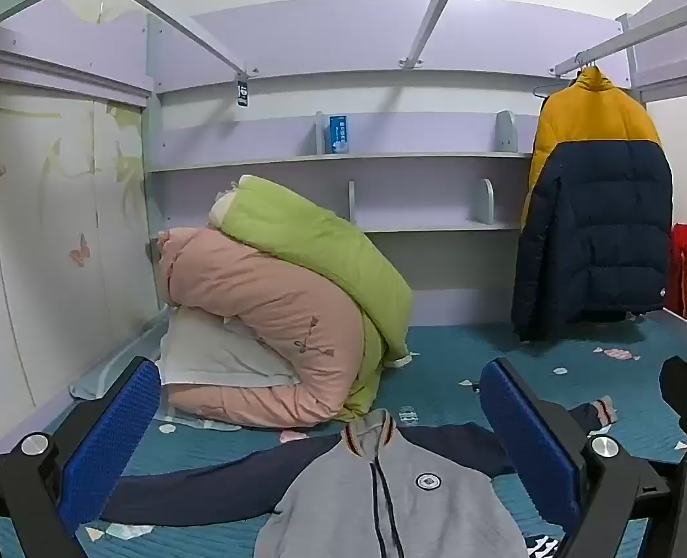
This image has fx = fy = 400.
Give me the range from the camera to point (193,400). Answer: 91.6 centimeters
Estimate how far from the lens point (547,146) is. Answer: 109.3 centimeters
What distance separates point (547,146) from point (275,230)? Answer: 87.7 centimeters
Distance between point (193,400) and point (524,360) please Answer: 102.4 centimeters
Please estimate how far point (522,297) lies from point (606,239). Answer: 36.6 centimeters
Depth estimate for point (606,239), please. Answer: 113.4 centimeters
